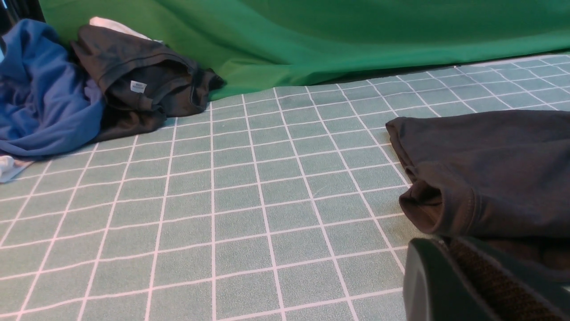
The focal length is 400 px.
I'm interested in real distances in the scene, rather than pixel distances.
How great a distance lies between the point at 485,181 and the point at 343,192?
0.126 m

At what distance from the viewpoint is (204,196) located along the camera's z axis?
40.4 cm

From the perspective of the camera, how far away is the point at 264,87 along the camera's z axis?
60.8 cm

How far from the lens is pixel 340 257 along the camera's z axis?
32.2 centimetres

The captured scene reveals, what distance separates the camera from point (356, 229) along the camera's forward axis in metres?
0.347

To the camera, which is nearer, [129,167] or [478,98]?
[129,167]

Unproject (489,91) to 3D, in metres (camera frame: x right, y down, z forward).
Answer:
(0.279, -0.102, 0.558)

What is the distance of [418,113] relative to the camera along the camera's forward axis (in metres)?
0.518

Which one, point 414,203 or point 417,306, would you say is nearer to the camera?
point 417,306

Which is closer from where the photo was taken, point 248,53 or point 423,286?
point 423,286

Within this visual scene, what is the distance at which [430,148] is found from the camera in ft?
1.428

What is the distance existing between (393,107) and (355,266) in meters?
0.288

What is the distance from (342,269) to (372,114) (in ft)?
0.888

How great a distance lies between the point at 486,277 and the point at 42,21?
61.5 cm

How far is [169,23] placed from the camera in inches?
21.40

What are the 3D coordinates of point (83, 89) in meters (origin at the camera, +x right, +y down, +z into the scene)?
(-0.255, -0.095, 0.507)

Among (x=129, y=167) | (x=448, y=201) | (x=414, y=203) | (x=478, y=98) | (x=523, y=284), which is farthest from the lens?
(x=478, y=98)

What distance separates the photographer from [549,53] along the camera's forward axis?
2.161 feet

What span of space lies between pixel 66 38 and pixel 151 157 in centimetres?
21.5

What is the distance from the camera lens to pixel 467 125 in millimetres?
464

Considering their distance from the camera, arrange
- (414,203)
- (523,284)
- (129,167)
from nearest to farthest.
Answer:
(523,284)
(414,203)
(129,167)

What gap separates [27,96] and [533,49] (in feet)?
2.400

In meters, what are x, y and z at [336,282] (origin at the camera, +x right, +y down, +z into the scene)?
(0.037, 0.088, 0.302)
